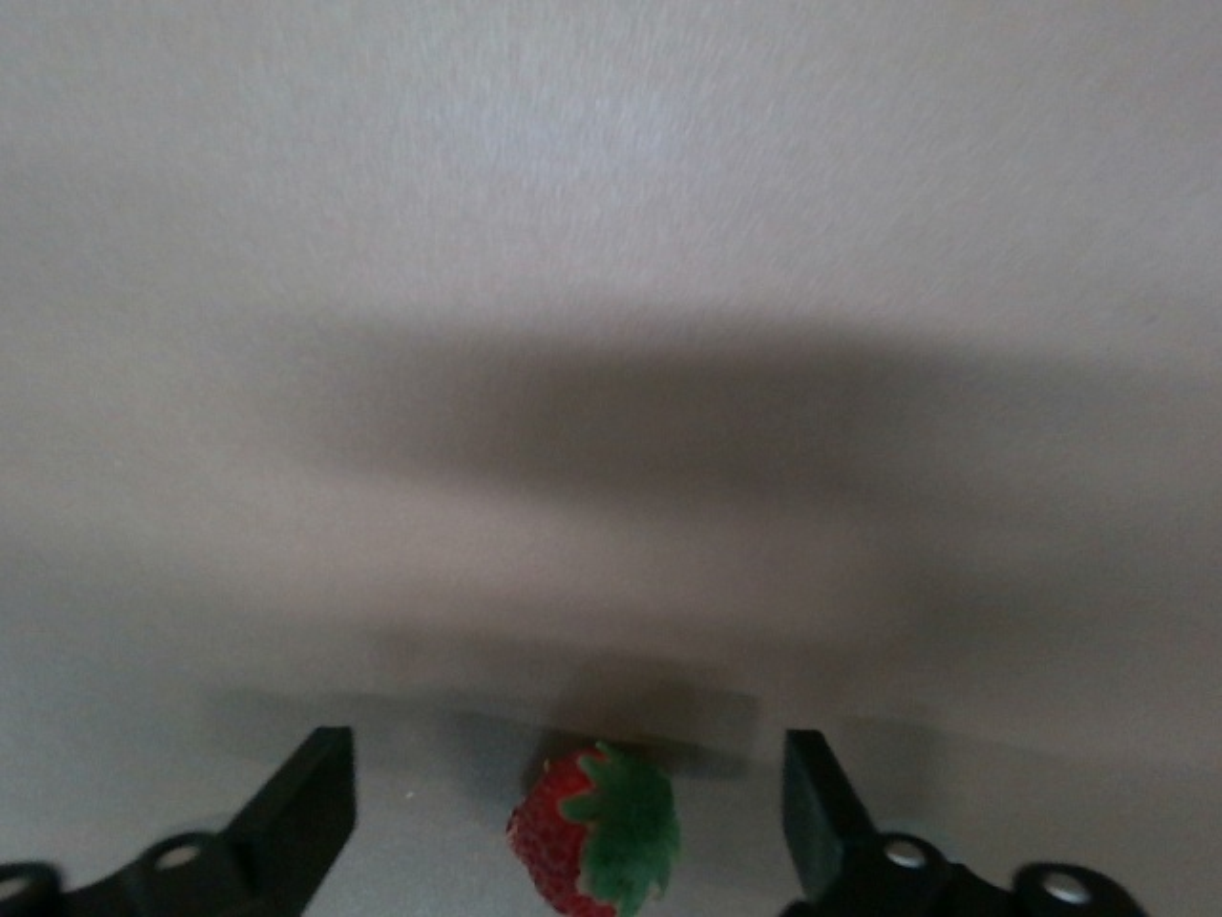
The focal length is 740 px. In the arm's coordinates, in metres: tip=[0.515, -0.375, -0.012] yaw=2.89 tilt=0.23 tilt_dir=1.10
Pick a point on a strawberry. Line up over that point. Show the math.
Strawberry: pixel (594, 833)
Spot straight below the gripper: (570, 746)
Gap right in the image ≈ 0.008 m
Gap up in the image ≈ 0.002 m
Image right, in the arm's axes = (cos(yaw), sin(yaw)) = (cos(2.89), sin(2.89)) = (-0.969, 0.249)
Image up, in the arm's axes = (-sin(yaw), cos(yaw)) = (-0.249, -0.969)
Move = gap right × image right + gap up × image up = 0.008 × (-0.969, 0.249) + 0.002 × (-0.249, -0.969) = (-0.008, 0.000) m
Goal = tip + move = (0.515, -0.375) + (-0.008, 0.000) = (0.507, -0.375) m
Distance to move = √((-0.008)² + 0.000²) = 0.008 m
Lined up before the move (within 0.02 m)? 0.008 < 0.02, so yes
